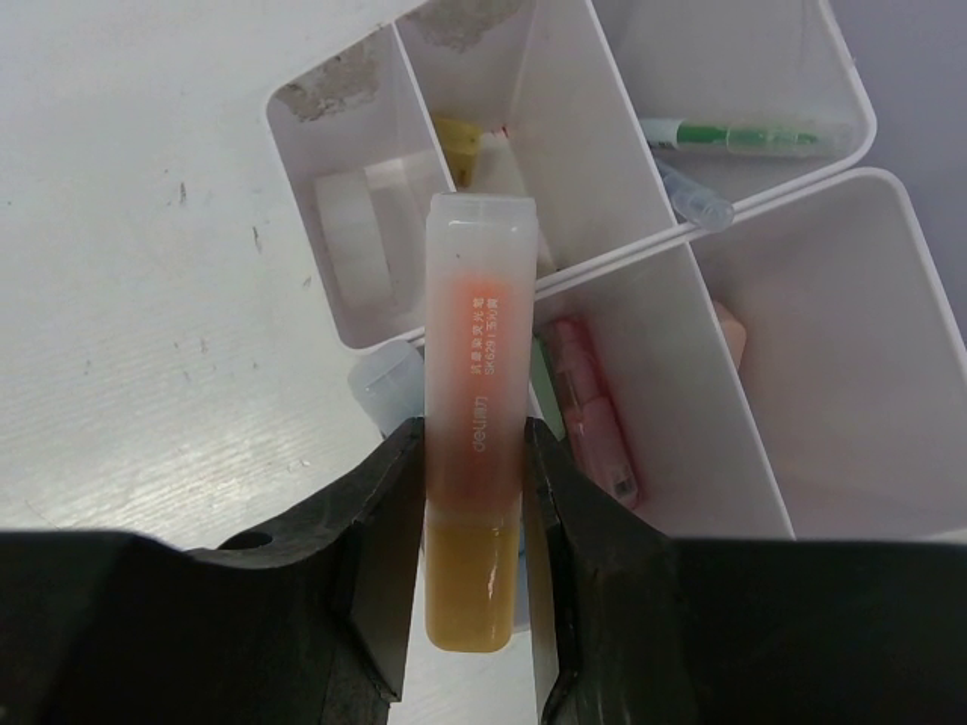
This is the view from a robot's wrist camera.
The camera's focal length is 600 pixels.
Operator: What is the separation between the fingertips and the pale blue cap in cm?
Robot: 4.0
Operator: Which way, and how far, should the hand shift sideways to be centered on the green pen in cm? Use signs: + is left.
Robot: -7.6
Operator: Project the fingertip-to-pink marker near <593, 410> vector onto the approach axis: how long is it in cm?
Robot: 6.3
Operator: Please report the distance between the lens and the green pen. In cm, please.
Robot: 17.1
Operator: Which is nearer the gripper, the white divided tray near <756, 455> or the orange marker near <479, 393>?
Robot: orange marker
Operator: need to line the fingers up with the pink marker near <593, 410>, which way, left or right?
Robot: right
